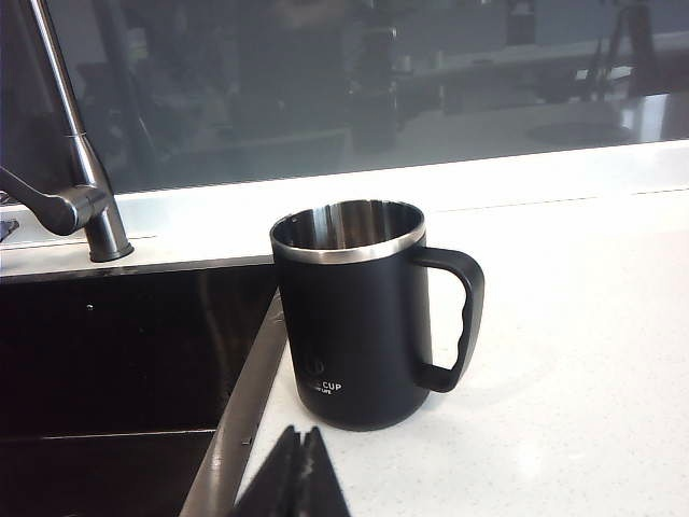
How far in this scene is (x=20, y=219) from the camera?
24.70 inches

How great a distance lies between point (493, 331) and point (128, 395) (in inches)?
16.38

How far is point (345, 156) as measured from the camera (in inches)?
23.99

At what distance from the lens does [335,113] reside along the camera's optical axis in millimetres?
590

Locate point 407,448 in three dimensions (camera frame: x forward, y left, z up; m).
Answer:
(0.256, -0.030, -0.100)

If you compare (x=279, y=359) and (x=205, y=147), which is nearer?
(x=279, y=359)

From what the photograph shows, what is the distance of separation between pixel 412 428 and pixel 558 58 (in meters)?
0.468

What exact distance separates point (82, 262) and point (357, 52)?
1.313 feet

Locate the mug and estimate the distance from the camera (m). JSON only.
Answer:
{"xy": [350, 323], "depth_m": 0.241}

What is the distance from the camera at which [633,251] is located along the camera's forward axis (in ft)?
1.481

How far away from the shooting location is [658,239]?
1.538 ft

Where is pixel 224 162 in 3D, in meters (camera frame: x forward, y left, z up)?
(0.620, 0.160, 0.120)

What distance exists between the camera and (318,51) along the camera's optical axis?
0.563 meters

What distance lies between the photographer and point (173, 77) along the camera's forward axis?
582 mm

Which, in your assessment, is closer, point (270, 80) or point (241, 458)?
point (241, 458)

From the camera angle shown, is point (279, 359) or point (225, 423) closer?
point (225, 423)

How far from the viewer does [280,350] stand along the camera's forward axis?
352mm

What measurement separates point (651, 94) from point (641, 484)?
493 millimetres
